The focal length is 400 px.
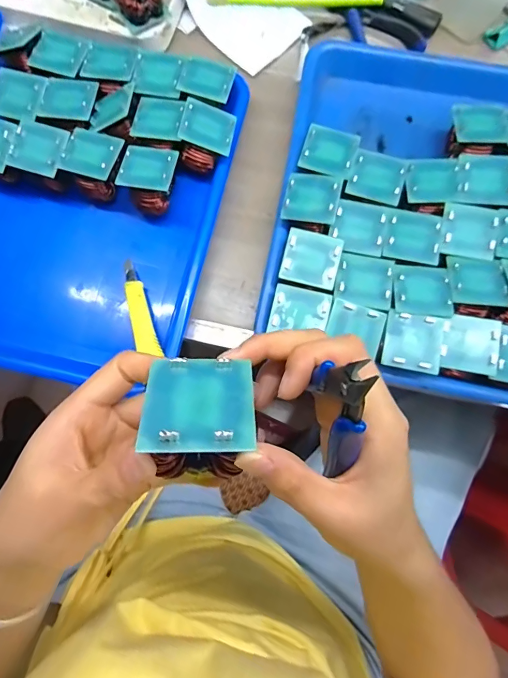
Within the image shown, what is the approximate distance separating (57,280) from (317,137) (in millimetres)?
280

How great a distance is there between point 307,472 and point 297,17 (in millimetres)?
496

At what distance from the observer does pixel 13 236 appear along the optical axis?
39.4cm

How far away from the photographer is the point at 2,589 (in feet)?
0.685

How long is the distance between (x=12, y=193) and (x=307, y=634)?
1.612 feet

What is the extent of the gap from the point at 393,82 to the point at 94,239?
35.1 cm

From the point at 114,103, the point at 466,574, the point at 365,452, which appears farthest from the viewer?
the point at 466,574

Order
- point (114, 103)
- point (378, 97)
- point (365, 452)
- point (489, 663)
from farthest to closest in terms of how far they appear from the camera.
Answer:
point (378, 97)
point (114, 103)
point (489, 663)
point (365, 452)

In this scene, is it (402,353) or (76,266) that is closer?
(402,353)

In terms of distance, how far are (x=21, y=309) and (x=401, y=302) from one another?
1.141ft

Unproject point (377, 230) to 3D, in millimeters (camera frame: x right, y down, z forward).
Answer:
(105, -93, 338)

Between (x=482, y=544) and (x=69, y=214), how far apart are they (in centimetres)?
135.4

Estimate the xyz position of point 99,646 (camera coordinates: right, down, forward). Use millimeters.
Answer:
(-89, 177, 229)

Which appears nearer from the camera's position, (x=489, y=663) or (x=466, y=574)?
(x=489, y=663)

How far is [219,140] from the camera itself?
0.360m

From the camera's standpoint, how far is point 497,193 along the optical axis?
34.7 cm

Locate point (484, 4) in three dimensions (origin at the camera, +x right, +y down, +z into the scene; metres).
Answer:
(0.236, -0.341, 0.405)

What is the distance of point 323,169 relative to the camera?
1.147 ft

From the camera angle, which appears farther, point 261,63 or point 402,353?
point 261,63

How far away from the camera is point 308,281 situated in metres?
0.332

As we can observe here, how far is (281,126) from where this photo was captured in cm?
42.2

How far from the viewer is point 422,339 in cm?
31.7

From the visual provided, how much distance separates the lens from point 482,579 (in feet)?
3.797
